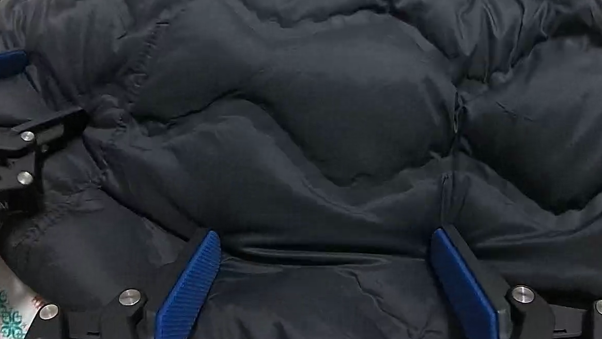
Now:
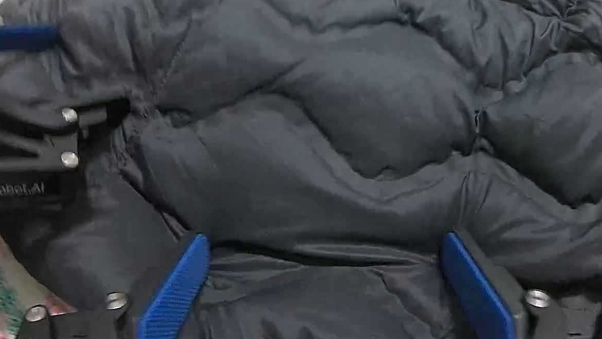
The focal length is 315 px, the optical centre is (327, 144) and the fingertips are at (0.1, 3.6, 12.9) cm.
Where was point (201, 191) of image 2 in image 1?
[176, 197]
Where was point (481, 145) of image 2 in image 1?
[460, 145]
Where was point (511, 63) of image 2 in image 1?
[498, 52]
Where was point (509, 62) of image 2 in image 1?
[496, 51]
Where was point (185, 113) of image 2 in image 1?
[159, 121]
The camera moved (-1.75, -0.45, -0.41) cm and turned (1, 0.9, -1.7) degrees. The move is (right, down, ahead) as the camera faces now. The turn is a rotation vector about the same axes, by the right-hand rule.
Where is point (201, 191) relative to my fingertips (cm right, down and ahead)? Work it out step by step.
In image 1: (176, 197)
Lens distortion: too large to triangulate
Estimated depth ≈ 11.1 cm
Right of the camera ≈ -4.8 cm
Down from the camera ≈ 1.8 cm
Offset = (right, down, depth) - fingertips = (-4.8, 1.8, 11.1) - (0.1, 3.6, 12.9) = (-4.9, -1.8, -1.8) cm
Between the fingers? no
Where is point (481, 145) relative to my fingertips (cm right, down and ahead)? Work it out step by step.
In image 1: (460, 145)
Lens distortion: too large to triangulate
Estimated depth ≈ 12.8 cm
Right of the camera ≈ 6.8 cm
Down from the camera ≈ 0.0 cm
Offset = (right, down, depth) - fingertips = (6.8, 0.0, 12.8) - (0.1, 3.6, 12.9) = (6.7, -3.6, -0.1) cm
Between the fingers? no
